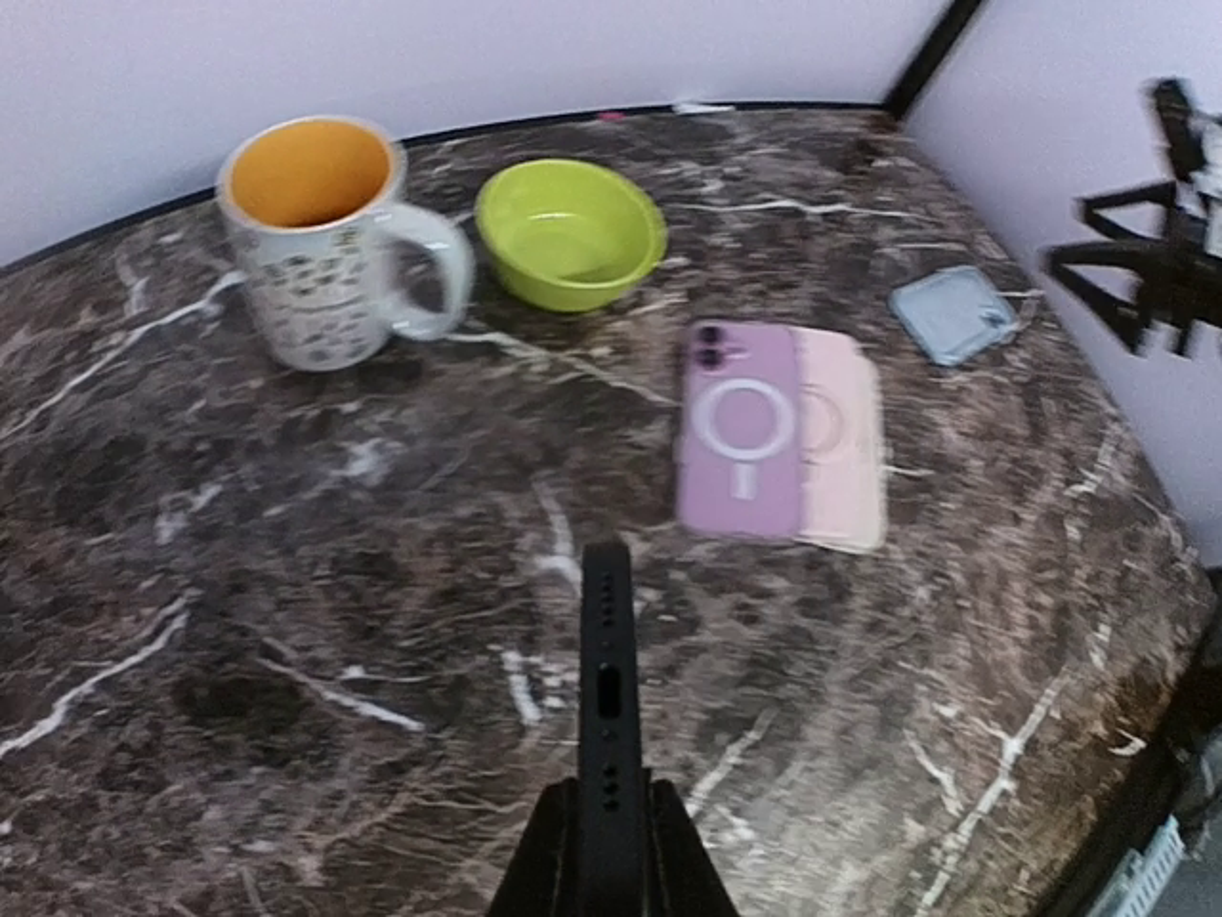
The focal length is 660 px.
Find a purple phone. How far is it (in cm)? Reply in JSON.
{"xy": [739, 444], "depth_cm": 37.4}
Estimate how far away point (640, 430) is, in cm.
38.7
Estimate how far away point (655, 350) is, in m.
0.42
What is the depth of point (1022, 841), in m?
0.32
